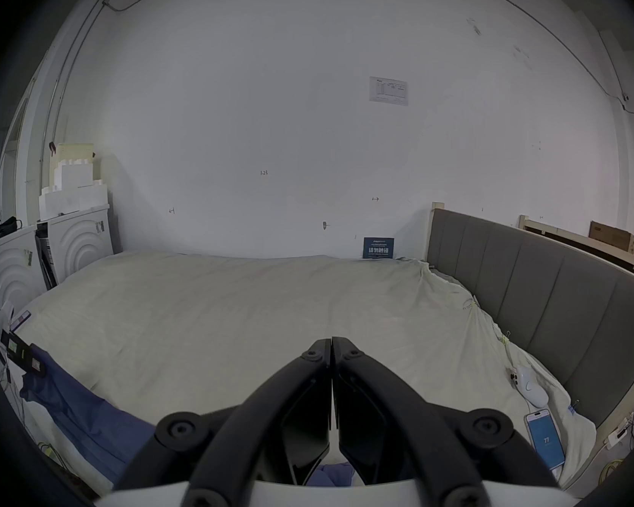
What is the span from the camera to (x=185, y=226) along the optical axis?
3.965ft

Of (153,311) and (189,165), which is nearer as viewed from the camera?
(153,311)

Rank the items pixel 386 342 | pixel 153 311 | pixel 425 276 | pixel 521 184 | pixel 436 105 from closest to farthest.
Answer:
pixel 386 342, pixel 153 311, pixel 425 276, pixel 436 105, pixel 521 184

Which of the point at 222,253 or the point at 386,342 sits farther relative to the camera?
the point at 222,253

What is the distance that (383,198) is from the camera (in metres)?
1.12

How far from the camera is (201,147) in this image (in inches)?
42.05

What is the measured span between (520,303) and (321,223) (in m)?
0.99

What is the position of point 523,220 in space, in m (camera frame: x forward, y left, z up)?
(1.056, -1.476, 0.228)

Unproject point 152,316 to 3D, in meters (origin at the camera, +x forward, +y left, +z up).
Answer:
(0.553, 0.537, -0.206)

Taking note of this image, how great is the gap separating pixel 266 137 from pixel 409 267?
1.01m

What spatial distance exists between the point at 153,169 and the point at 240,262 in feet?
3.03

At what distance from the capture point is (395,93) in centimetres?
93.4

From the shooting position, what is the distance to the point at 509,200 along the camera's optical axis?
3.490 ft

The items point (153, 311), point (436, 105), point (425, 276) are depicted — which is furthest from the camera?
point (436, 105)

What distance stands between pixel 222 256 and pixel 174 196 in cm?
50.1

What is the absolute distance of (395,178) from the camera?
1.08 metres

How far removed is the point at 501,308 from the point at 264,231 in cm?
115.4

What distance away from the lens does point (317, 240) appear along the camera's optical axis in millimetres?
1202

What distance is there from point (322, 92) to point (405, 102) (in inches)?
18.53

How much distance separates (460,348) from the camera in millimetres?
433

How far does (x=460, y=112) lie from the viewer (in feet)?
3.04

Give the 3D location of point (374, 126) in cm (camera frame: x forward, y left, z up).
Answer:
(100.6, -30.2, 68.6)

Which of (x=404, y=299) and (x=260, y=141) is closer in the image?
(x=404, y=299)
